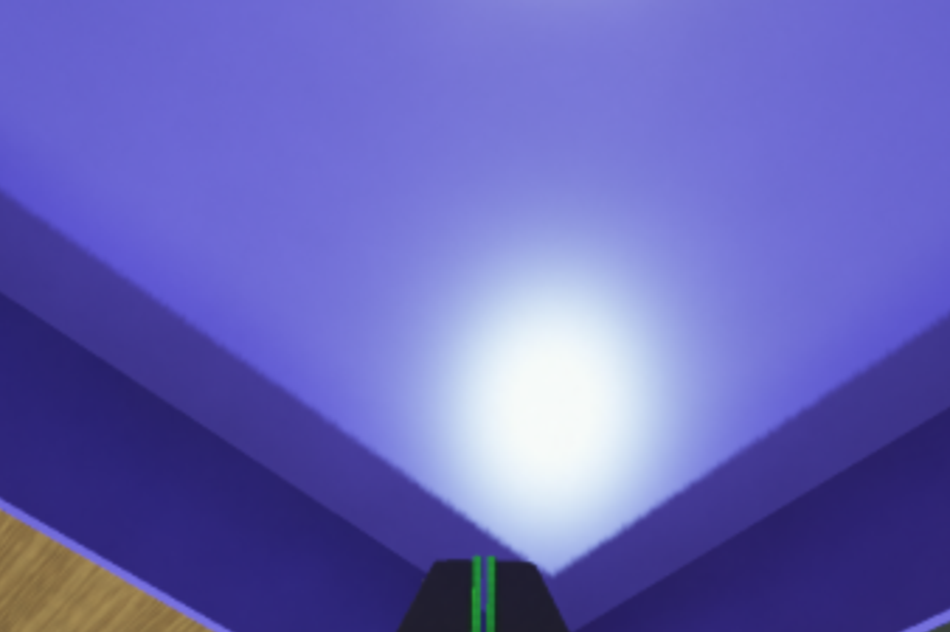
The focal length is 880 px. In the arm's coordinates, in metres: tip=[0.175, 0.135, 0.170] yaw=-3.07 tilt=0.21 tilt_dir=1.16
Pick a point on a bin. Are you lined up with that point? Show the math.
Bin: at (512, 153)
Where the gripper would land: (538, 204)
Offset right in the picture ≈ -0.007 m
Offset up in the picture ≈ 0.014 m
Picture right, in the arm's axes = (cos(yaw), sin(yaw)) = (cos(-3.07), sin(-3.07)) = (-0.997, -0.072)
Picture up, in the arm's axes = (-sin(yaw), cos(yaw)) = (0.072, -0.997)
Move = offset right × picture right + offset up × picture up = -0.007 × (-0.997, -0.072) + 0.014 × (0.072, -0.997) = (0.008, -0.013) m
Target = tip + move = (0.175, 0.135) + (0.008, -0.013) = (0.183, 0.122) m
Distance to move = √(0.008² + (-0.013)²) = 0.015 m
Lined up (within 0.02 m)? 0.015 < 0.02, so yes
